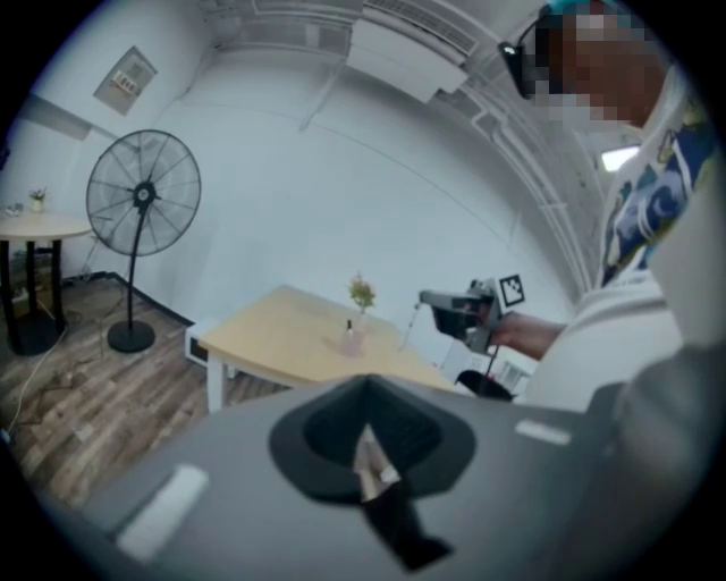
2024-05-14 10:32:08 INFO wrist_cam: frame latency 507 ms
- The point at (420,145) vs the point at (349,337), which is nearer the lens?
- The point at (349,337).
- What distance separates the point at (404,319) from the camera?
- 1.57 metres.
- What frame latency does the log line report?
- The log line reports a frame latency of 507 ms.
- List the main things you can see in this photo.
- Fan, tables, flowers, person, handheld device, air conditioner, wall picture
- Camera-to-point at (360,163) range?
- 1.27 metres.
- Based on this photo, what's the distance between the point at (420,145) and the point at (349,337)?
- 1.84 metres.
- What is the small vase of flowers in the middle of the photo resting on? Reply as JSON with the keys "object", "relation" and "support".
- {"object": "vase of flowers", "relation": "on", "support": "wooden-topped table"}
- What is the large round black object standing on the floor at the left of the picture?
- A pedestal fan
